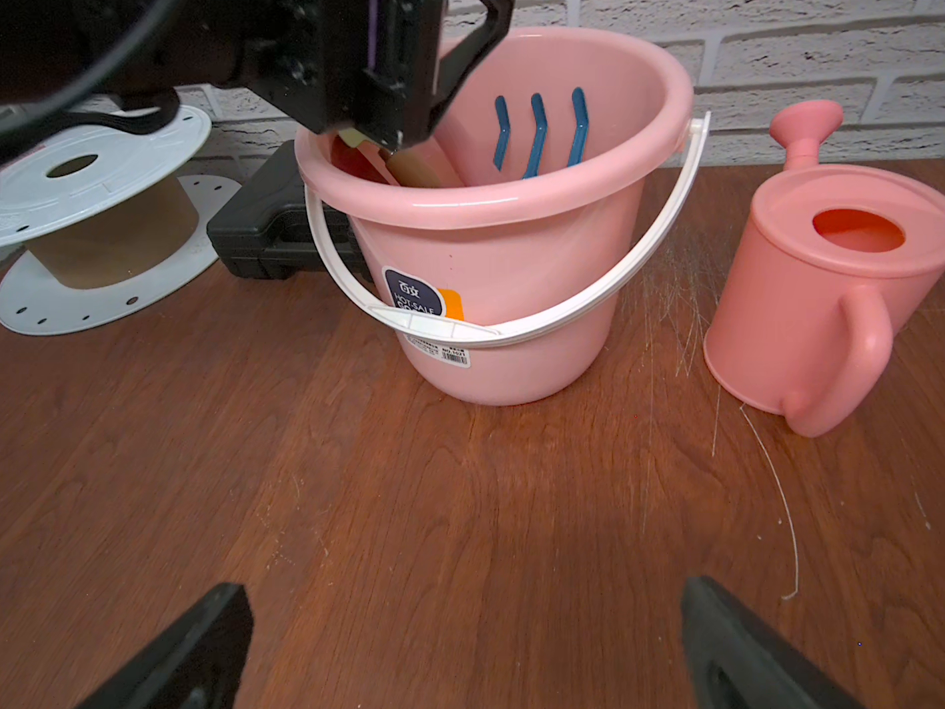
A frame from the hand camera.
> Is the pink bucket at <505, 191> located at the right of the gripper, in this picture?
Yes
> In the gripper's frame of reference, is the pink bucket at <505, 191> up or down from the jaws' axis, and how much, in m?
0.062 meters up
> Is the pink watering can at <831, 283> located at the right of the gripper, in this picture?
Yes
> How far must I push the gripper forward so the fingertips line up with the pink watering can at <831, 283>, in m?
0.153 meters
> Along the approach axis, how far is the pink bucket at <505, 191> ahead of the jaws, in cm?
12.2 centimeters
